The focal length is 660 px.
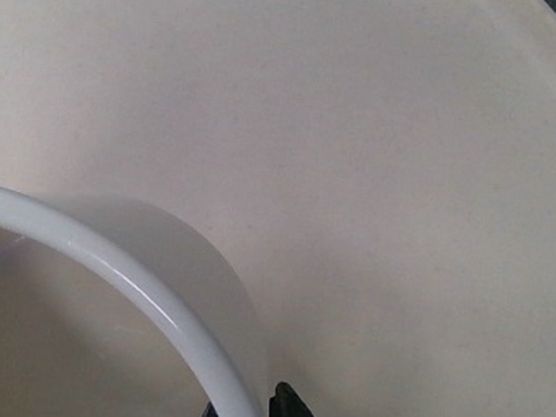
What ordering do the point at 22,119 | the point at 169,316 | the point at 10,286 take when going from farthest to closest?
the point at 22,119 > the point at 10,286 > the point at 169,316

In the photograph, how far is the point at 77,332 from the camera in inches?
6.95

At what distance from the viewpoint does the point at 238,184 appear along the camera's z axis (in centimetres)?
19.9

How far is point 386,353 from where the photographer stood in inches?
7.87

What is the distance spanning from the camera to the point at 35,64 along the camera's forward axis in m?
0.196

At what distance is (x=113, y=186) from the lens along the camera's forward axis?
7.71 inches

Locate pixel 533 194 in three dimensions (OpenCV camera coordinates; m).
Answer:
(0.076, -0.004, 0.206)

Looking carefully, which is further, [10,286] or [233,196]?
[233,196]

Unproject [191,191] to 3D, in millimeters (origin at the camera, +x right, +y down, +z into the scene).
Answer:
(-27, -5, 198)

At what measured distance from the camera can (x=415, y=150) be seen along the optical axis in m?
0.204

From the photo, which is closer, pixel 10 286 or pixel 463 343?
pixel 10 286

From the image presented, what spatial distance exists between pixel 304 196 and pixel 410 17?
62 millimetres

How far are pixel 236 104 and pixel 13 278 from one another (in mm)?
83

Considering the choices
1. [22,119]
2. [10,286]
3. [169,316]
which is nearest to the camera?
[169,316]

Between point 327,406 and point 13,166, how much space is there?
0.395ft

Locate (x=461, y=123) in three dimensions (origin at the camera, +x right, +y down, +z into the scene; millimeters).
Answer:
(54, -25, 205)

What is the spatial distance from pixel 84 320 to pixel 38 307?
1.3 centimetres

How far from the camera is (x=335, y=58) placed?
0.204 m

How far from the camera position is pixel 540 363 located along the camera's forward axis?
20.4cm

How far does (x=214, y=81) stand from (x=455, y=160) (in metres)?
0.076

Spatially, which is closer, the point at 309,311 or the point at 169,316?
the point at 169,316

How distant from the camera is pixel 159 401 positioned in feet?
0.585

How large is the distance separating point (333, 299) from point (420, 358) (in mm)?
32
